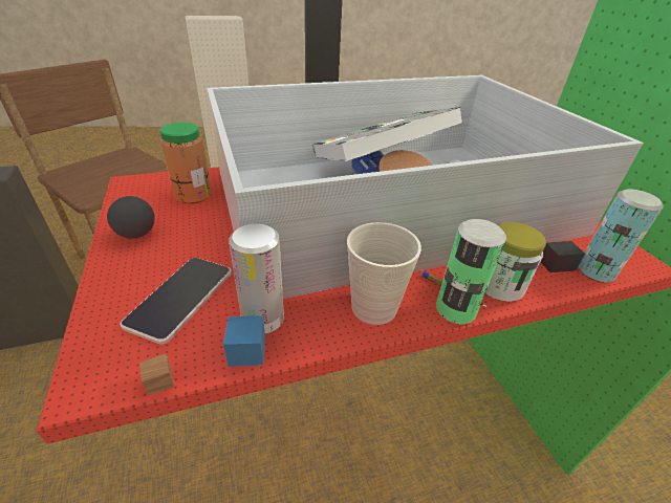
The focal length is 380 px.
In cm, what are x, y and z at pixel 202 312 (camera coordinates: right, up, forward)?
(-17.2, -8.0, 49.6)

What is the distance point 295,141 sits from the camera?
80.7 cm

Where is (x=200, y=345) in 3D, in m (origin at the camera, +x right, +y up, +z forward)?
(-0.160, -0.112, 0.455)

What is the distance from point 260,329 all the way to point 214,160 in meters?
2.13

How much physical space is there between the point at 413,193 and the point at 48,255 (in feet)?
4.47

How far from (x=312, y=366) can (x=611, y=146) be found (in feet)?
1.73

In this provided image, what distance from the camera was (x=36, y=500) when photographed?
1.08 m

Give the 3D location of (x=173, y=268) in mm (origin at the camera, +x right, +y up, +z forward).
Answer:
(-237, -25, 560)

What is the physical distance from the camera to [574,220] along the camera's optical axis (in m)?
0.63

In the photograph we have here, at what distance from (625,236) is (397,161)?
1.193ft

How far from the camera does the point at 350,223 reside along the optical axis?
18.94 inches

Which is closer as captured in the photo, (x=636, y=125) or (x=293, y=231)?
(x=293, y=231)

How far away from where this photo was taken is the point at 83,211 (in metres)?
1.44

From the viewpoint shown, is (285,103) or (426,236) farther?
(285,103)

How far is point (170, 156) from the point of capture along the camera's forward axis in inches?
25.28

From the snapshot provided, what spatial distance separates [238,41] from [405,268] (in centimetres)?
202.3

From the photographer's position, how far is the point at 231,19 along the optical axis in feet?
6.35

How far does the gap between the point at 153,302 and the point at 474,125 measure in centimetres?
78.7

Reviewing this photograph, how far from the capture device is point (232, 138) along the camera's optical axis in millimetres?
761

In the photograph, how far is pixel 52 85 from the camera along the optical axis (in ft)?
4.99

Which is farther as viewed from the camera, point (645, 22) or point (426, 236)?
point (645, 22)

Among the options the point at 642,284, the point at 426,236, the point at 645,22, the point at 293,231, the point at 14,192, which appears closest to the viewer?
the point at 293,231

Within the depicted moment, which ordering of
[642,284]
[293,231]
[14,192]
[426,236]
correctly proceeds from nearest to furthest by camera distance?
1. [293,231]
2. [426,236]
3. [642,284]
4. [14,192]
